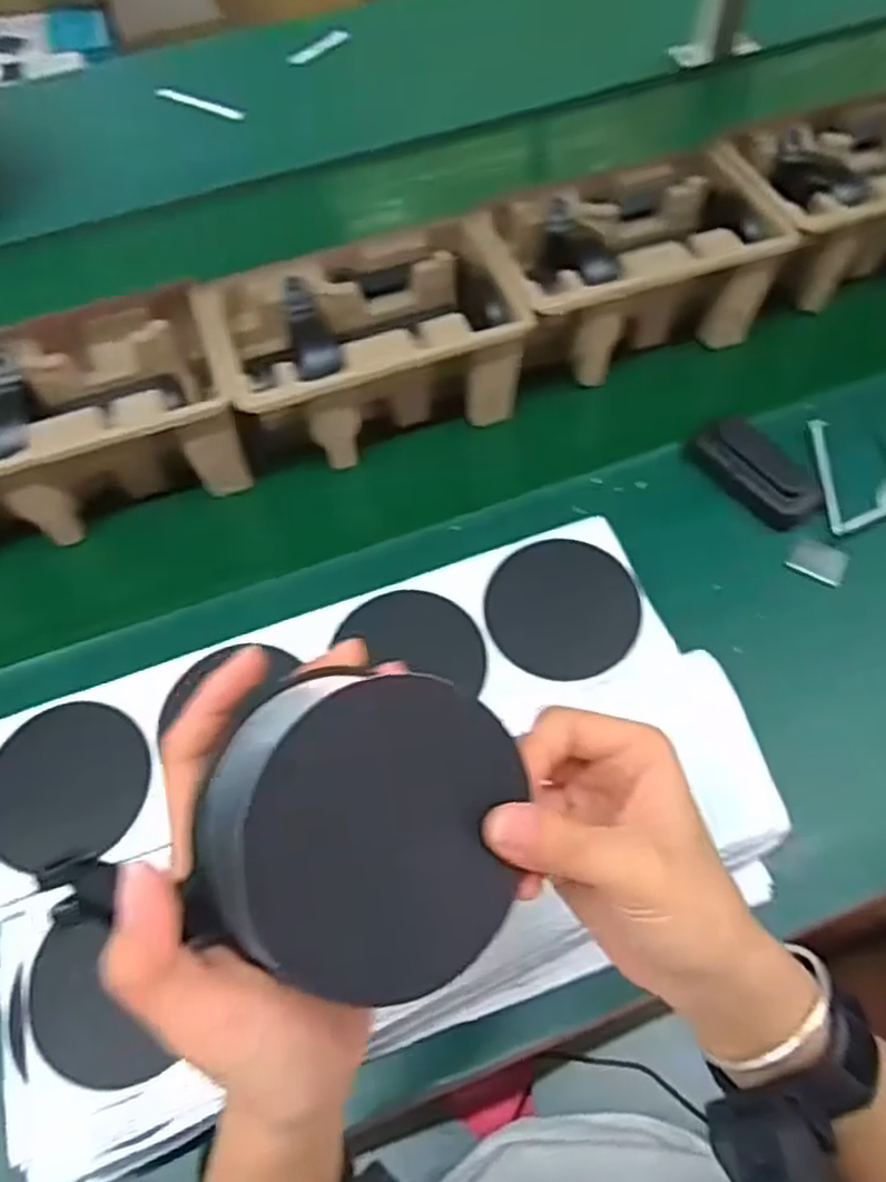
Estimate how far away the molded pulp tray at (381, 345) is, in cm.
63.0
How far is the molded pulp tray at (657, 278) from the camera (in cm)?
66.2
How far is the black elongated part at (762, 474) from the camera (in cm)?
59.0
